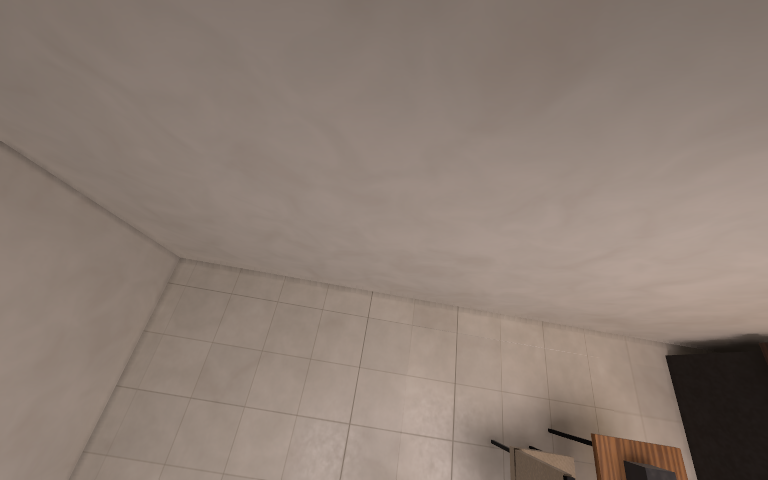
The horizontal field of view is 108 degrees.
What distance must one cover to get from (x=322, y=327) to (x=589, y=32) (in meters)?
2.97

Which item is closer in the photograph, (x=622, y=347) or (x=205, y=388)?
(x=205, y=388)

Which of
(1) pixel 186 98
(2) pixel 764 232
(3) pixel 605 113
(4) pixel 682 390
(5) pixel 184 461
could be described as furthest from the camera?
(4) pixel 682 390

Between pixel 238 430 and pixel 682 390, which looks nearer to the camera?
pixel 238 430

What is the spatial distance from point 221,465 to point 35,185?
252.0 centimetres

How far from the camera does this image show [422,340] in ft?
10.02

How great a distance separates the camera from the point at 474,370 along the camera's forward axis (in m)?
2.98

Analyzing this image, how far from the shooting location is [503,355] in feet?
10.08

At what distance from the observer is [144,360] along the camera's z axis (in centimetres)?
272.4

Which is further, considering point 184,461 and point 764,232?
point 184,461

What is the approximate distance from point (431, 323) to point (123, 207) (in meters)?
2.94

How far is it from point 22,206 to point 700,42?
10.297ft

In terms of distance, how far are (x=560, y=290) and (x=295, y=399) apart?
258.8cm

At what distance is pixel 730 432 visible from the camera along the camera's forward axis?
258.6 centimetres

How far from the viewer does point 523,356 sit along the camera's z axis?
308.9 centimetres

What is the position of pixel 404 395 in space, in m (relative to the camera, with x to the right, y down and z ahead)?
(0.205, 1.554, 2.817)

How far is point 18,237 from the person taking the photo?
171.2 cm

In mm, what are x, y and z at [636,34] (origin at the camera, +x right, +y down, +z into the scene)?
(619, -504, 691)

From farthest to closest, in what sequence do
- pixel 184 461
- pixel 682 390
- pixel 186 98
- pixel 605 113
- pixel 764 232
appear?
1. pixel 682 390
2. pixel 184 461
3. pixel 764 232
4. pixel 186 98
5. pixel 605 113

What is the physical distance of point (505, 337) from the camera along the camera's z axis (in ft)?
10.36

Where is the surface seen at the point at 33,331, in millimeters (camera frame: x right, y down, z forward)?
(-2337, 610, 1879)

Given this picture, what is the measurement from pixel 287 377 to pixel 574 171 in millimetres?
2888

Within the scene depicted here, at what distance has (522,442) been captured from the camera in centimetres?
274.8
